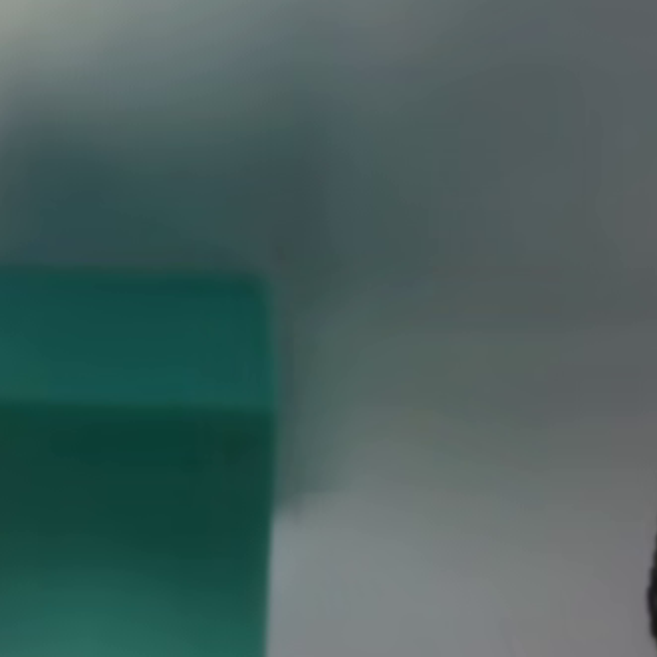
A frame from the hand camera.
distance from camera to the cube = 13.1 cm.
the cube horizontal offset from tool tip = Left: 1.3 cm.
